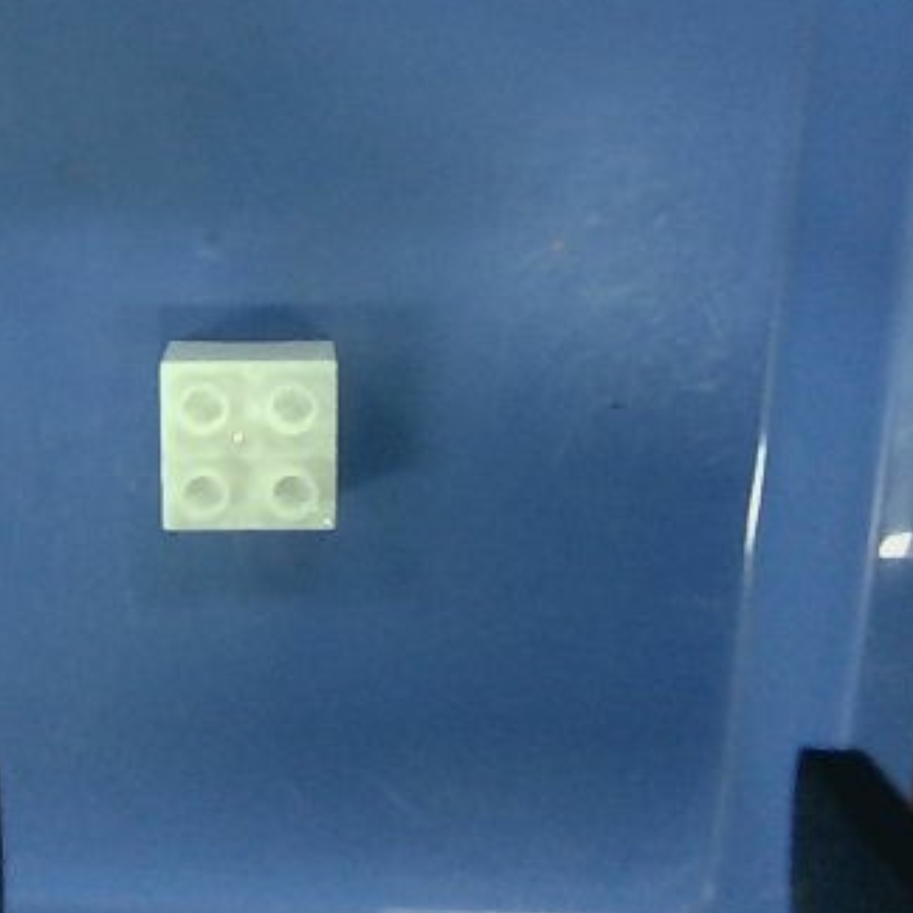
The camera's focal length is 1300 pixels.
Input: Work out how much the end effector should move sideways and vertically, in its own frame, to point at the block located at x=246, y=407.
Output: left by 23 mm, up by 29 mm
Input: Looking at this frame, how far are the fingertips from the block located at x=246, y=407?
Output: ~92 mm
